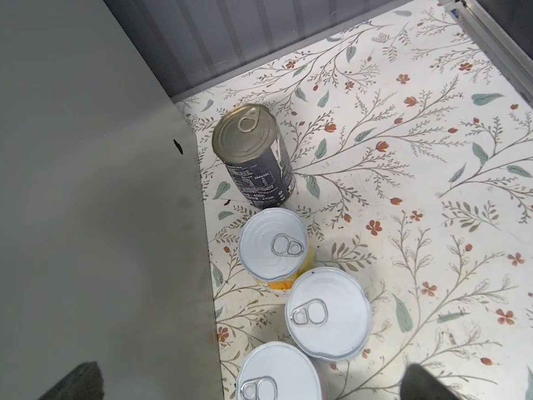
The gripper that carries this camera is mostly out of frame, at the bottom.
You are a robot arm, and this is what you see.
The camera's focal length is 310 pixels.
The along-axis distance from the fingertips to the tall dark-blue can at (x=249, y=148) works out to 9.9 inches.
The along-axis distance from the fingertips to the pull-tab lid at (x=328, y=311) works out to 5.6 inches.
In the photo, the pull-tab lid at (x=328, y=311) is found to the right of the gripper.
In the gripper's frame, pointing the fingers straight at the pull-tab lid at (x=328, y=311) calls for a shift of 2.8 inches to the right and 4.4 inches down.
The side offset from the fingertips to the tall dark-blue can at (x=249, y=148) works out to 0.1 inches to the right.
